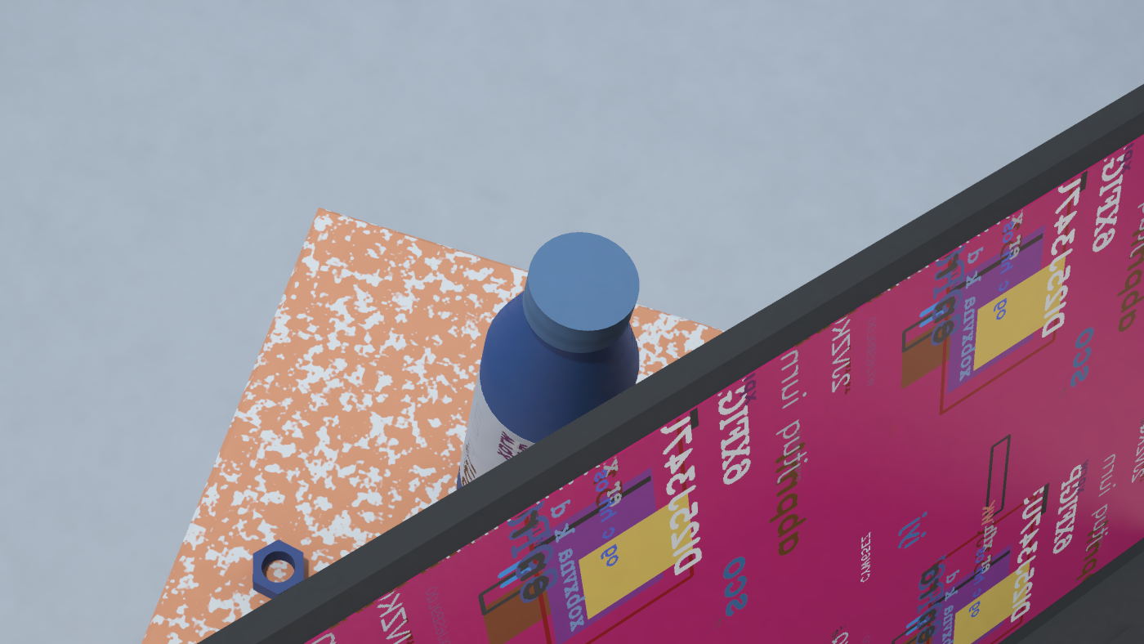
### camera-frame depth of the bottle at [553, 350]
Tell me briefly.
About 0.48 m from the camera.

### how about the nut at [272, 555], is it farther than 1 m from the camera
No

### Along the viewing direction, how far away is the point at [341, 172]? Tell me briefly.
Somewhere near 1.75 m.

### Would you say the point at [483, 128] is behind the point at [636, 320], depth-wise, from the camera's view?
Yes

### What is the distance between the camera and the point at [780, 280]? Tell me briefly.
1.76 m from the camera.

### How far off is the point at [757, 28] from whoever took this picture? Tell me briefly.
It's roughly 1.90 m from the lens.

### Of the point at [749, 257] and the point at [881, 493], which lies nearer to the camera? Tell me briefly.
The point at [881, 493], by the look of it.

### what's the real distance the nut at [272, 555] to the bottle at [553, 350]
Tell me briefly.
Close to 0.14 m.

